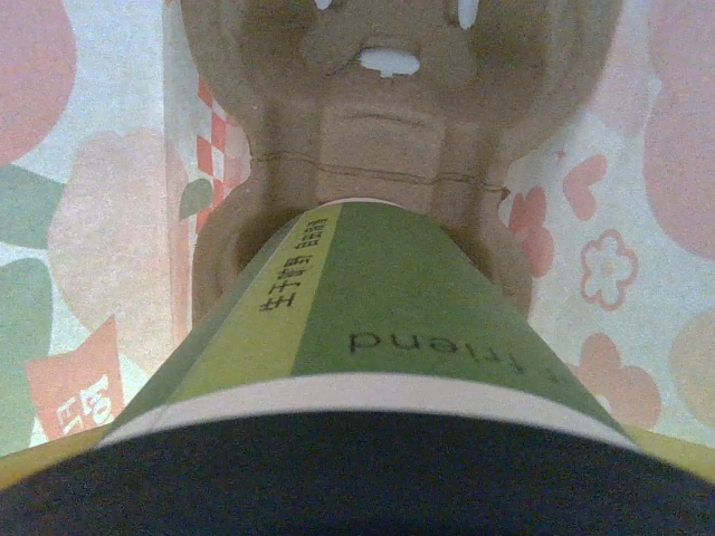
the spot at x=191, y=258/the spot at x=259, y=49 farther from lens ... The spot at x=191, y=258
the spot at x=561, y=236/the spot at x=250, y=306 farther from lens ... The spot at x=561, y=236
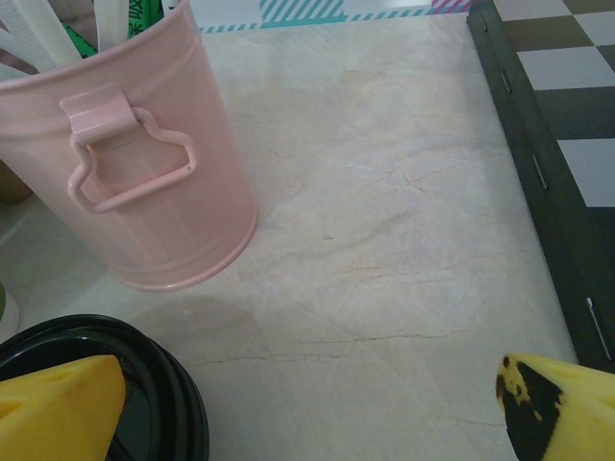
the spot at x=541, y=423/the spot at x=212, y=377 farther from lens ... The spot at x=212, y=377
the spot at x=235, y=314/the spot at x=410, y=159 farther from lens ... The spot at x=410, y=159
